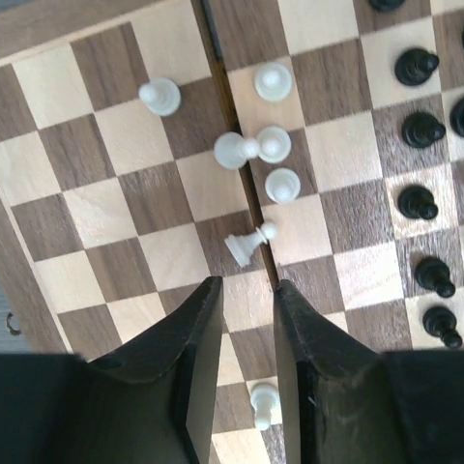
- What's the left-right separation from the fingertips to the white pawn located at (243, 244) (mm)?
- 2 millimeters left.
- In this picture, how far from the camera is the little cream-white pawn located at (234, 149) (mm)?
- 182 millimeters.
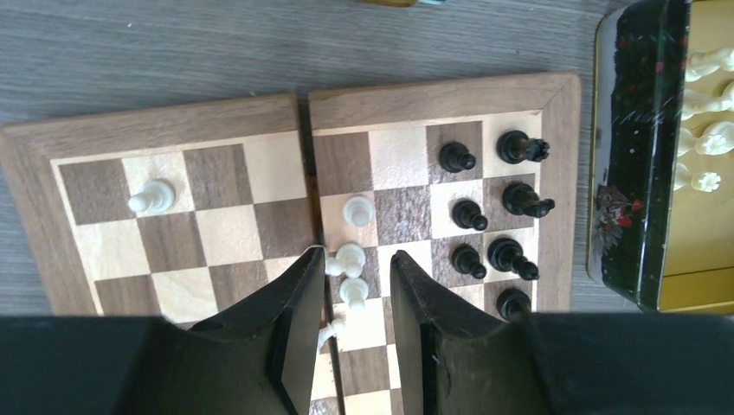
- What's the left-right separation from the fingertips to the white pawn located at (154, 201) (mm)?
- 96 millimeters left.
- In this picture, how far from the camera is the white pawn located at (154, 201) (mm)?
- 178 millimeters.
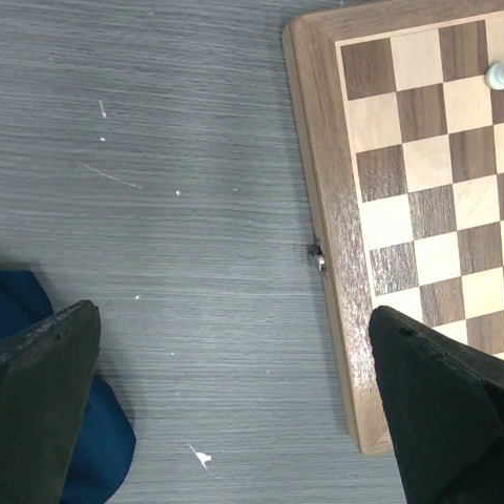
- What's the left-right separation from the fingertips to the white pawn located at (501, 74) (mm)?
- 158 millimeters right.
- In this picture, how far from the camera is the white pawn located at (501, 74) (mm)?
- 268 millimeters.
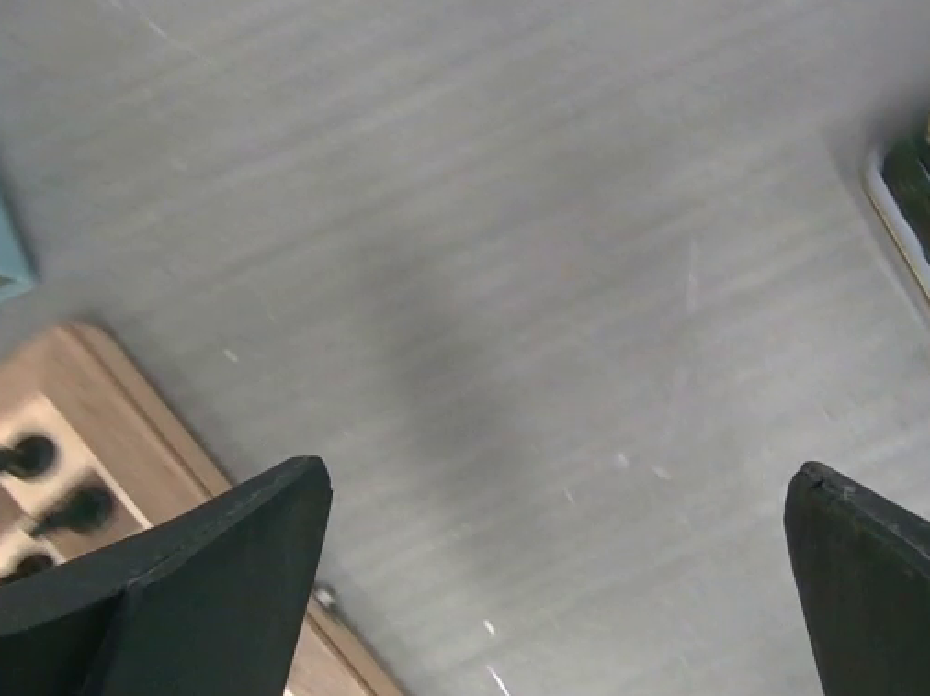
- What's the left-right separation from the fingertips to the board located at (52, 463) (mm)?
- 188 millimeters left.
- In this picture, how far from the camera is the board (mm)?
- 294 millimeters.
